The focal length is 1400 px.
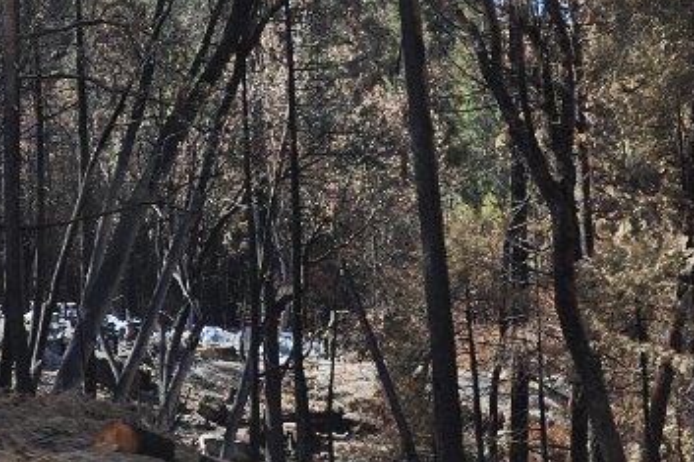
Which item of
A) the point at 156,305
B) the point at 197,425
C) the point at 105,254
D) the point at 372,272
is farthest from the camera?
the point at 197,425

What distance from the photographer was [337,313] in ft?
95.7

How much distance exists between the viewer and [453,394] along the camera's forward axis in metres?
14.4

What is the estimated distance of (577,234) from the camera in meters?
17.8

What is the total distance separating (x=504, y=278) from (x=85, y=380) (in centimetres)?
742

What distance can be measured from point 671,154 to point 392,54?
649cm

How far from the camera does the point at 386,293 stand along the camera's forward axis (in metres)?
27.1

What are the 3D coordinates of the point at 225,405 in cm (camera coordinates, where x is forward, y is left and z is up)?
(3654, 317, -454)

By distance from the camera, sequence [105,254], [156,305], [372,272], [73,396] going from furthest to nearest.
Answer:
[372,272] → [156,305] → [105,254] → [73,396]

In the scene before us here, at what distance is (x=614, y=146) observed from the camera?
20193mm

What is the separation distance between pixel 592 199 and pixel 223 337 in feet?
96.9

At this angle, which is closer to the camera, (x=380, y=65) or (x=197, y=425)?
(x=380, y=65)

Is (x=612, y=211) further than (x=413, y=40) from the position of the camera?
Yes

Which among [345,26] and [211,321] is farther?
[211,321]

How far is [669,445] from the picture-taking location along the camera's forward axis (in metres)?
25.6

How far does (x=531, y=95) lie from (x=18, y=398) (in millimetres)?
11929

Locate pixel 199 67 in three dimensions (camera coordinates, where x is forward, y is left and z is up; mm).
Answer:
(19927, 2114, 2341)

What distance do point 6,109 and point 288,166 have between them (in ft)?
40.6

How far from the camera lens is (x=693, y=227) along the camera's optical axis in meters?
20.1

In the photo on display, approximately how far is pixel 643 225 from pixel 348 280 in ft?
17.1

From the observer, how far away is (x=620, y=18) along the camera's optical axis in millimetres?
18723

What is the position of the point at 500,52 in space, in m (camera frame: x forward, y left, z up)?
(16.89, -1.86, 2.17)

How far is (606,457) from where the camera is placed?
1737 cm
